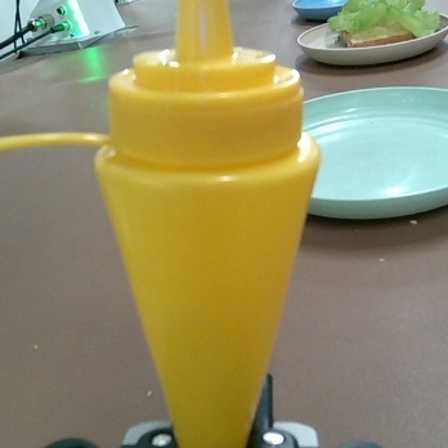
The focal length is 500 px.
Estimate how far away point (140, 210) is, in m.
0.078
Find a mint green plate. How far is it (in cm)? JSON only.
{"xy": [407, 149], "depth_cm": 37.3}
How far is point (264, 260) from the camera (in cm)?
8.5
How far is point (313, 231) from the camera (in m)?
0.310
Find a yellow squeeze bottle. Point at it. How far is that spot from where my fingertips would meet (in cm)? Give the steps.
Where the fingertips would meet: at (232, 404), depth ≈ 16.4 cm
Yellow squeeze bottle: at (206, 166), depth ≈ 7.8 cm
Forward = object depth - fingertip depth = 7.8 - 16.4 = -8.6 cm
Right of the fingertips ≈ 0.2 cm
Down from the fingertips ≈ -6.9 cm
Straight-line distance = √(forward² + right² + down²) = √((-8.6)² + 0.2² + (-6.9)²) = 11.0 cm
